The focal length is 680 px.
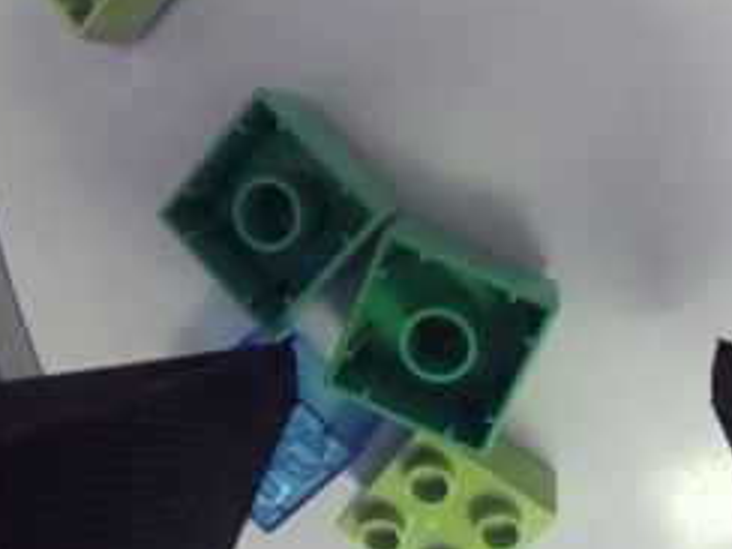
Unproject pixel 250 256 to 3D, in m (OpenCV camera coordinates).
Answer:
(-0.023, -0.003, 0.133)

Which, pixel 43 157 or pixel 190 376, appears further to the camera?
pixel 43 157

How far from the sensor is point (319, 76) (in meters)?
0.14

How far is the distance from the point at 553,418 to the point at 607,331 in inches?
0.86

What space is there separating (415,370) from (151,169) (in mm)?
77

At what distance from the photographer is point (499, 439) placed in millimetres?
136

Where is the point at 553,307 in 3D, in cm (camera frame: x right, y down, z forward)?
(3.0, 0.6, 10.9)

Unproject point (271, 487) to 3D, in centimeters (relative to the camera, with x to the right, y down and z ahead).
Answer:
(-2.1, 4.4, 13.5)

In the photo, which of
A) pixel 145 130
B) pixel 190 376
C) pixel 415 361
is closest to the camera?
pixel 190 376

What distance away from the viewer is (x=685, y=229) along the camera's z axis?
0.12 metres

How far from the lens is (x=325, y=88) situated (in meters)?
0.14

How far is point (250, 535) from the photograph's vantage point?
0.534ft

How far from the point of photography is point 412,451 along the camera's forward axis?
0.13 m

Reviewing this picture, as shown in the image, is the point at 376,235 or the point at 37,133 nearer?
the point at 376,235

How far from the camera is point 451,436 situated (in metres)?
0.12

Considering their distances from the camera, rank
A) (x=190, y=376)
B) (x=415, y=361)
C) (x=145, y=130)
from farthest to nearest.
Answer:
(x=145, y=130)
(x=415, y=361)
(x=190, y=376)

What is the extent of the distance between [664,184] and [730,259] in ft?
0.07

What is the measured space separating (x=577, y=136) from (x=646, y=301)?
0.04 m

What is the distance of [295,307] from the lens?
121 millimetres

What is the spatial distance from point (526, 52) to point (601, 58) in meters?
0.01

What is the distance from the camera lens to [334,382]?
121 millimetres
